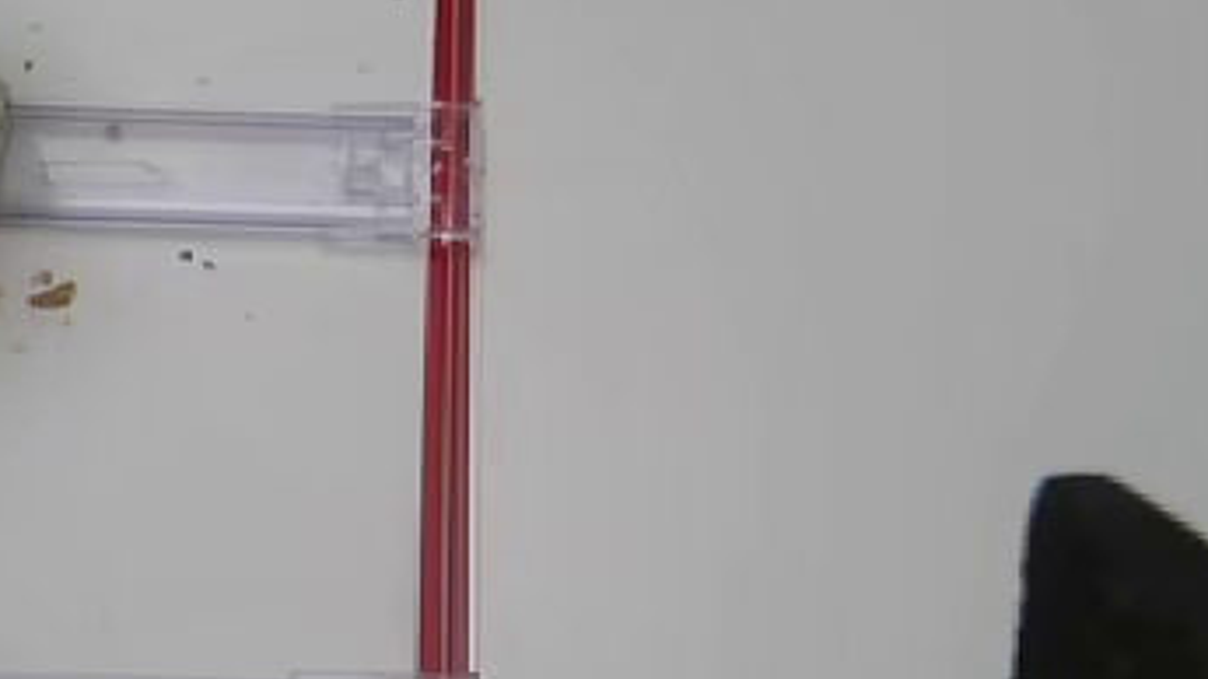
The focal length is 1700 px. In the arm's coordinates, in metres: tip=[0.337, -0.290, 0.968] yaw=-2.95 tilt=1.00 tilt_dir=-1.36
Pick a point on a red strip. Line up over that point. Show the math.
Red strip: at (449, 589)
Going straight down, the gripper lands: below the picture
Error right in the picture: about 0.001 m
Error up in the picture: about 0.084 m
Picture right, in the arm's axes = (cos(yaw), sin(yaw)) = (cos(-2.95), sin(-2.95)) = (-0.982, -0.190)
Picture up, in the arm's axes = (-sin(yaw), cos(yaw)) = (0.190, -0.982)
Move = error right * picture right + error up * picture up = 0.001 * (-0.982, -0.190) + 0.084 * (0.190, -0.982) = (0.015, -0.083) m
Target = tip + move = (0.337, -0.290) + (0.015, -0.083) = (0.352, -0.373) m
Length of the move = sqrt(0.015^2 + (-0.083)^2) = 0.084 m
Lined up before the move (within 0.02 m)? 0.084 >= 0.02, so no
